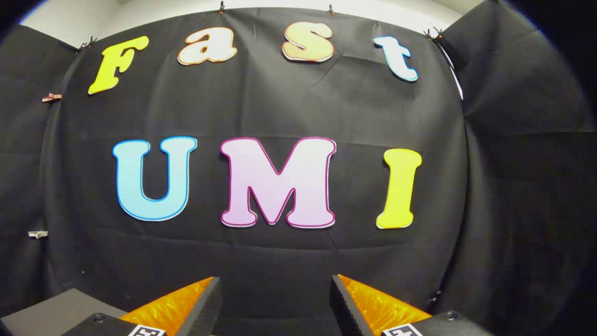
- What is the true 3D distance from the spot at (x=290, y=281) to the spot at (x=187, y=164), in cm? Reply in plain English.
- A straight line from the spot at (x=290, y=281) to the spot at (x=187, y=164) would be 58.4 cm long.
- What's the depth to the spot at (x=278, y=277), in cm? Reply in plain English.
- In this image, the depth of the spot at (x=278, y=277) is roughly 69.9 cm.
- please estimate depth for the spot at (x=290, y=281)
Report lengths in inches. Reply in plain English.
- Measured from the camera, the spot at (x=290, y=281) is 27.7 in away.
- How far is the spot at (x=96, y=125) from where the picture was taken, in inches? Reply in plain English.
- Seen from the camera, the spot at (x=96, y=125) lies at a depth of 25.8 in.
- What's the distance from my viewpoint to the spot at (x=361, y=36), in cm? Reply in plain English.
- Relative to the camera, the spot at (x=361, y=36) sits at a depth of 83.0 cm.
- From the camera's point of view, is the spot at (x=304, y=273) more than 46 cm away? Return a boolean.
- True
